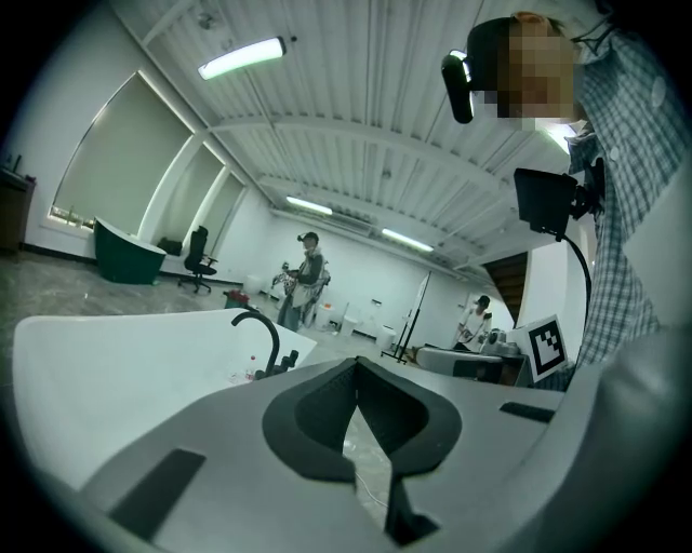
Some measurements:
[request] is the spot at pixel (x=235, y=194) further away than 7 m from cam
(yes/no)
[reply] no
[request] Which of the spot at pixel (x=291, y=233) and the spot at pixel (x=426, y=234) is the camera farther from?
[reply] spot at pixel (x=291, y=233)
[request] Guess how far the spot at pixel (x=295, y=204) is from the lens. In m, please. A rough figure will do. Digits only.
[reply] 4.5
[request] Looking at this photo, what's the depth of the spot at pixel (x=408, y=262), in m? A rough figure will do. Digits only.
[reply] 4.7
[request] Now find how far the spot at pixel (x=426, y=234) is from the spot at pixel (x=295, y=204). In m, please. A rough figure will do. Digits only.
[reply] 3.7
[request] What's the distance to the spot at pixel (x=245, y=199) from the camera position, in m? A rough figure will do. Digits only.
[reply] 3.6
[request] Range to the spot at pixel (x=384, y=326), in m? A rough figure will do. Digits only.
[reply] 4.4
